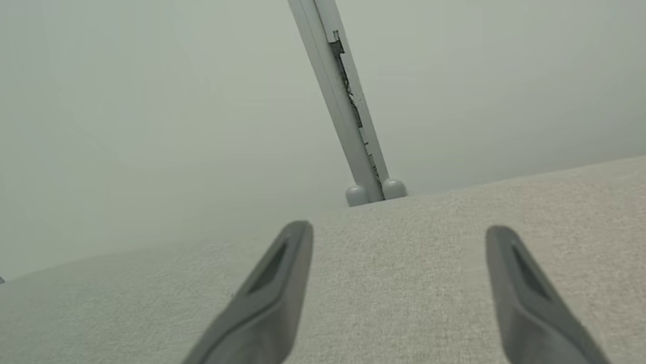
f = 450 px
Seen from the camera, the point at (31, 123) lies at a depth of 0.941 m.
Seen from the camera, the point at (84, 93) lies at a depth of 0.871 m.
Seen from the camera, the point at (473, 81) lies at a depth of 0.660 m.
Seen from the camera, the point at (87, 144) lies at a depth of 0.930 m.
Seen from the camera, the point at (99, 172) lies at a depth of 0.956 m.
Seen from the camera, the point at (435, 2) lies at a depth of 0.626 m.
